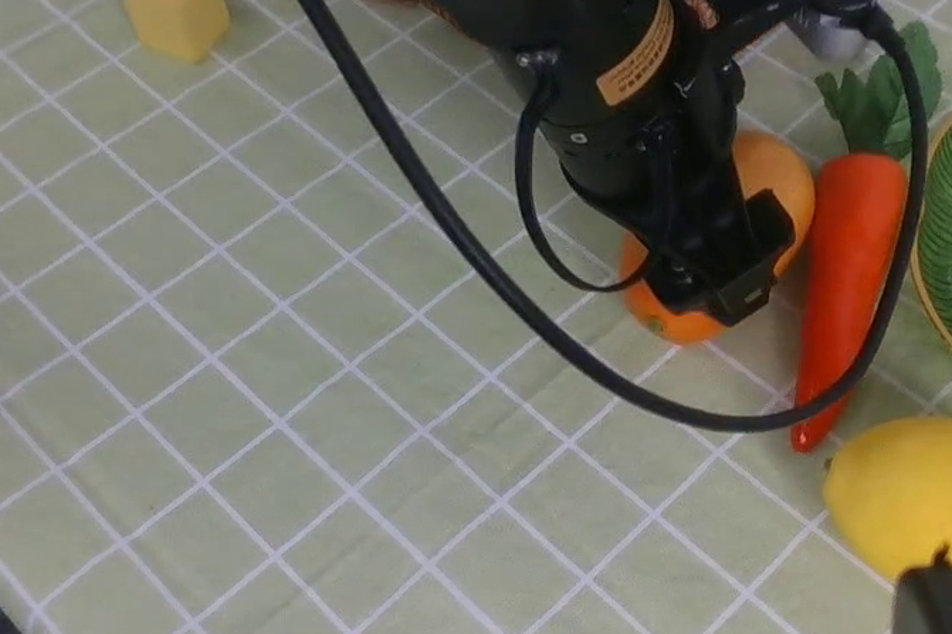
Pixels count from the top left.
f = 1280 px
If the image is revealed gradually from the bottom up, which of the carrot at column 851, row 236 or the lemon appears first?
The lemon.
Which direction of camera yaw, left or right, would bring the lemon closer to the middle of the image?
Right.
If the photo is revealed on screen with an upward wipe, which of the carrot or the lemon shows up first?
The lemon.
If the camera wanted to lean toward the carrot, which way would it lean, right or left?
Right.
